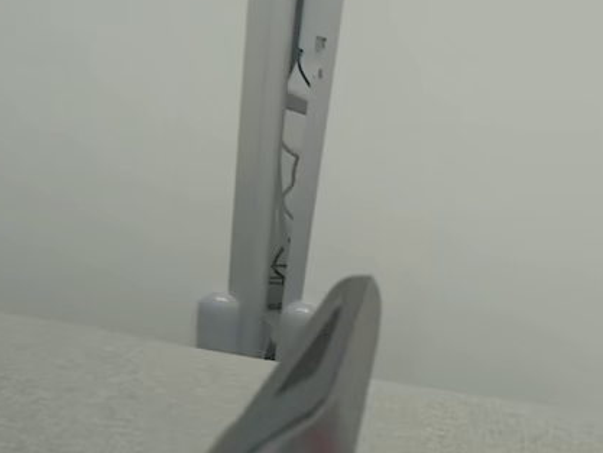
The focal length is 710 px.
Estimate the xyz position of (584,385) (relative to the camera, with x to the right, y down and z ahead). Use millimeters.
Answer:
(282, 164, 683)

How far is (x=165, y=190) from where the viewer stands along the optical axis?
705 millimetres

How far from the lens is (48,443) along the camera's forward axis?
14.56 inches

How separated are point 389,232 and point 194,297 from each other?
0.660ft

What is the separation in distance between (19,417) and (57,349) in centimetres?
6.6

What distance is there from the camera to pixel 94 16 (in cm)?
65.5

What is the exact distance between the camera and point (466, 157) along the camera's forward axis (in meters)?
0.625

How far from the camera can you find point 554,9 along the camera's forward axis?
554mm

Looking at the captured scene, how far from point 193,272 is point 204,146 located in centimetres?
12.7

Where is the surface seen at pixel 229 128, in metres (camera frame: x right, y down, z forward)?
(-0.058, -0.086, 0.667)

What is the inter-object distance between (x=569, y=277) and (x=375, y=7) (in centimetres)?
29.9

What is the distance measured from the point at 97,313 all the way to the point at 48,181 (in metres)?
0.134

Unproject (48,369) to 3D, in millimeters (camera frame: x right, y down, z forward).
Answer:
(-128, 76, 429)

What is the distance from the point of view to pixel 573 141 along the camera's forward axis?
1.935 feet

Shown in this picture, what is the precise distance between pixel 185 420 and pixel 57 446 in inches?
2.26

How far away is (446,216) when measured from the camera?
2.140 feet

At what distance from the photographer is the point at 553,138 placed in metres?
0.594

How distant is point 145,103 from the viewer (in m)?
0.675
